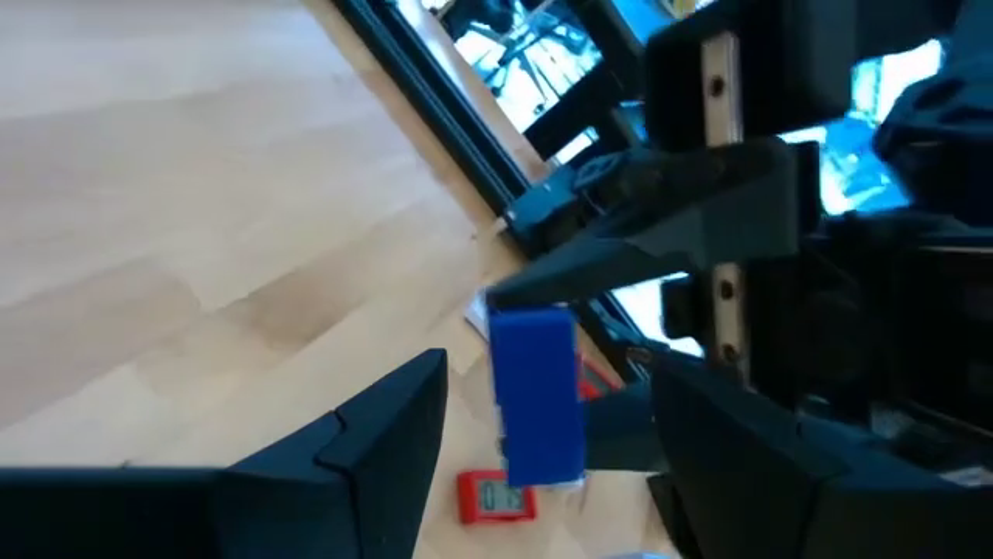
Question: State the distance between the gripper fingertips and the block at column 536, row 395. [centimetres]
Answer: About 0.5cm

